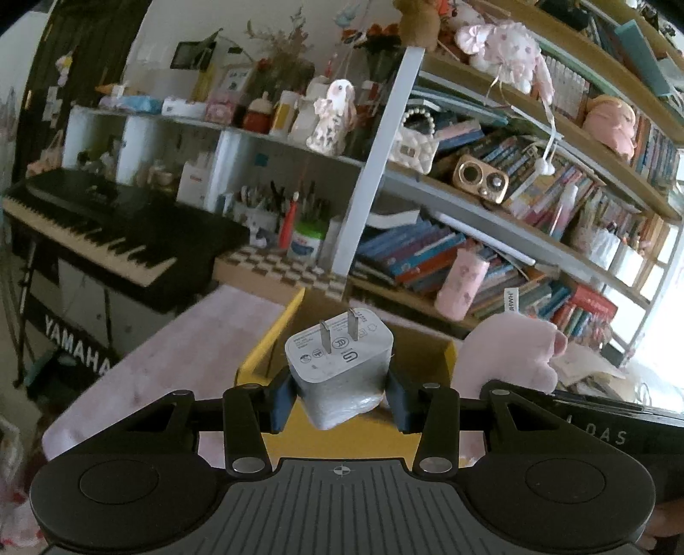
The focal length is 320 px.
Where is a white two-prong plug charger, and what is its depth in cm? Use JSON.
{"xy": [339, 363], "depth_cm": 11.9}
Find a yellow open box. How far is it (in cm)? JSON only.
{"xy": [265, 346], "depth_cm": 30.8}
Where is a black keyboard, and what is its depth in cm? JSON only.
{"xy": [111, 226], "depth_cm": 61.0}
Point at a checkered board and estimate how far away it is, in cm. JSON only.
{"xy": [282, 264], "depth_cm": 68.3}
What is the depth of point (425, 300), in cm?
79.8
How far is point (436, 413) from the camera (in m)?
0.083
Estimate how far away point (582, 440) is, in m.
0.057
